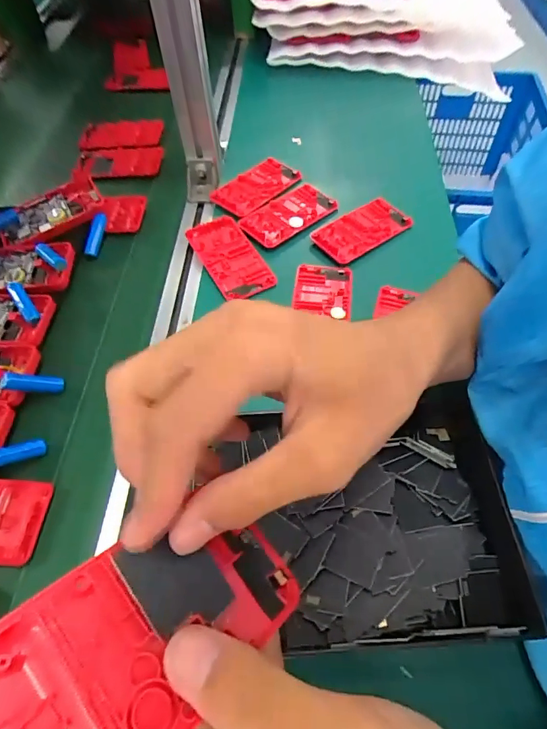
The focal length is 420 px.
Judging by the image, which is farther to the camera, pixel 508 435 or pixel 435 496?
pixel 435 496

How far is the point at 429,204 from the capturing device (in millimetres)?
1247

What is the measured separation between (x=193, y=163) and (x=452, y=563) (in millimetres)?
515

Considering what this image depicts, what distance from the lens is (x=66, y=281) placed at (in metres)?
0.461

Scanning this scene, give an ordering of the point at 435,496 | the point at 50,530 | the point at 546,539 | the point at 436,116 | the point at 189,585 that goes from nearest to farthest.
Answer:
the point at 189,585 < the point at 546,539 < the point at 435,496 < the point at 50,530 < the point at 436,116

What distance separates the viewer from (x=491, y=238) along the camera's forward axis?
1.025 ft

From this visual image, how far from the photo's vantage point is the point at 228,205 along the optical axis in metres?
0.527

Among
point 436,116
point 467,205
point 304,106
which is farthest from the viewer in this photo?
point 436,116

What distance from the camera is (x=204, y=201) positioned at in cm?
55.2

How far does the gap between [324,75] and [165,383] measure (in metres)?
0.765

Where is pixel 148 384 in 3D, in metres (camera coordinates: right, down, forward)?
(-0.049, 0.008, 0.166)

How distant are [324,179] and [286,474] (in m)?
1.096

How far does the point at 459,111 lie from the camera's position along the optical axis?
1485 mm

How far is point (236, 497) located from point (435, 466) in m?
0.230

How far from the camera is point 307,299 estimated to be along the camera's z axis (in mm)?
453

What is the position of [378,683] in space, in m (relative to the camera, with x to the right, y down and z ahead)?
(0.074, 0.225, 0.303)

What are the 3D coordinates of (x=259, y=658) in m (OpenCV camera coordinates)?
(-0.004, 0.094, 0.138)

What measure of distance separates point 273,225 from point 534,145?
303mm

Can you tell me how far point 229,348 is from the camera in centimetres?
14.7

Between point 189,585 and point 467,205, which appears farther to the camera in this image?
point 467,205

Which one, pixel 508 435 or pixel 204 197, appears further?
pixel 204 197

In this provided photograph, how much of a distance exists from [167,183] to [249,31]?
43.1 centimetres

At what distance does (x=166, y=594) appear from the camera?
15.3 centimetres
